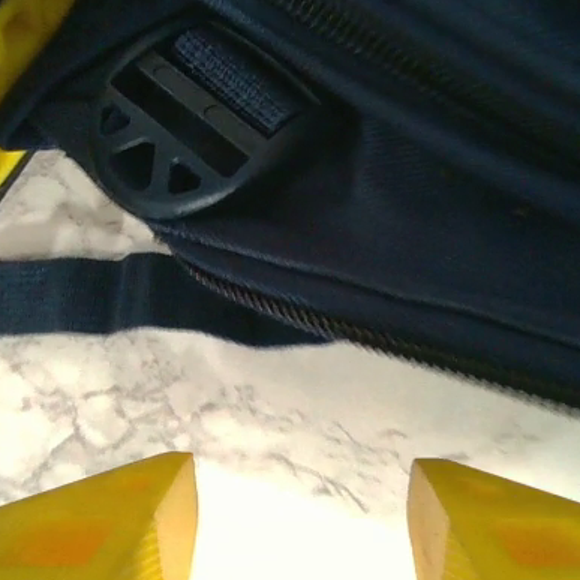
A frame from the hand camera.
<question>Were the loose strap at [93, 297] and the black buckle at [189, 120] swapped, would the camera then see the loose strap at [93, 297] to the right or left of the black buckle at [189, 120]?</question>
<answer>right</answer>
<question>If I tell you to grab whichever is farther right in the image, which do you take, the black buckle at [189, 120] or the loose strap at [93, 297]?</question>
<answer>the black buckle</answer>
